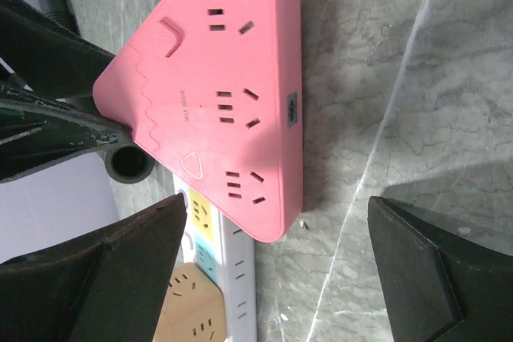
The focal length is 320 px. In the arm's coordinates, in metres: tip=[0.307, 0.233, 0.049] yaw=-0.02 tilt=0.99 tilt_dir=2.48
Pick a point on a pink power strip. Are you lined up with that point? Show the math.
Pink power strip: pixel (200, 82)
Going straight down, the gripper lands at: (334, 182)
Error right in the image ≈ -0.042 m
Error up in the image ≈ 0.052 m
Image right, in the arm's axes = (cos(yaw), sin(yaw)) = (cos(-0.02), sin(-0.02)) = (1.000, -0.020)
Image up, in the arm's axes = (-sin(yaw), cos(yaw)) = (0.020, 1.000)
Move = error right × image right + error up × image up = -0.042 × (1.000, -0.020) + 0.052 × (0.020, 1.000) = (-0.041, 0.053) m
New position = tip + move = (0.307, 0.233) + (-0.041, 0.053) = (0.266, 0.286) m
Distance to move = √((-0.041)² + 0.053²) = 0.067 m
Lined up (within 0.02 m)? 0.067 ≥ 0.02, so no
